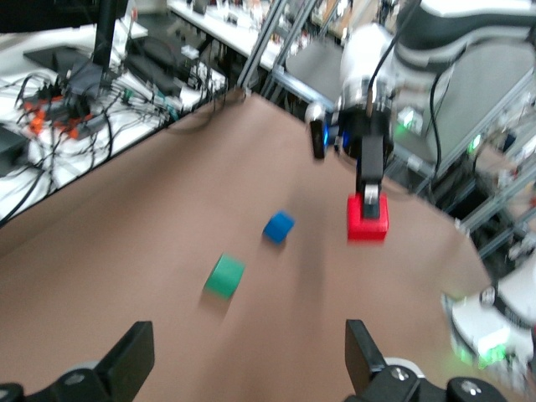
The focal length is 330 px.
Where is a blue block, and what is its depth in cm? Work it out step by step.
Position in the image: (280, 225)
Edge pixels: (270, 239), (287, 214)
Span in pixels = sqrt((287 - 270)^2 + (239 - 214)^2) = 30 px
True span: about 7.2 cm
Depth = focal length * true span / span in pixels = 330 * 7.2 / 30 = 79.2 cm
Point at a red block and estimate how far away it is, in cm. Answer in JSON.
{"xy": [362, 229], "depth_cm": 41.3}
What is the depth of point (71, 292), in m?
0.472
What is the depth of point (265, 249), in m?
0.743
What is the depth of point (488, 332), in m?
0.819
